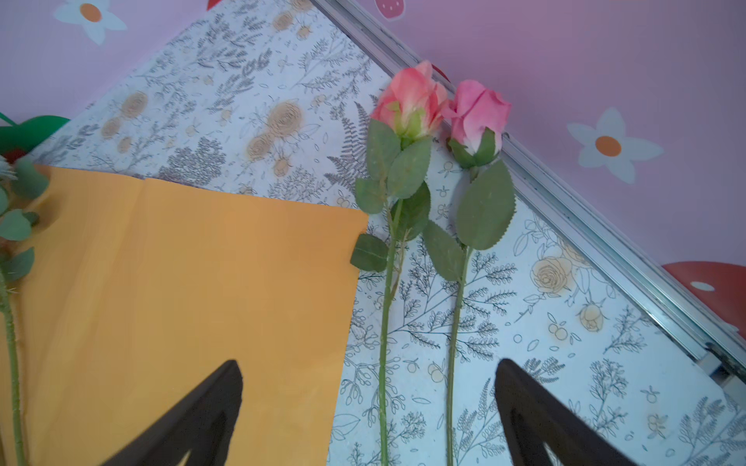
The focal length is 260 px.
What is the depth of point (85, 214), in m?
0.304
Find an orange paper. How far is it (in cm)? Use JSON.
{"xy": [177, 279], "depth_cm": 26.7}
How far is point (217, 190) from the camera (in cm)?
28.9
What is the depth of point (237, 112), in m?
0.313
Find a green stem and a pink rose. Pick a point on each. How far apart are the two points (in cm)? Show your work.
Green stem: pixel (394, 224), depth ~ 22.5 cm
Pink rose: pixel (413, 99), depth ~ 22.9 cm
Gap across the image ~ 10.3 cm
Depth gap = 22.9 - 22.5 = 0.4 cm
Distance = sqrt(gap across the image**2 + depth gap**2) = sqrt(10.3**2 + 0.4**2) = 10.3 cm
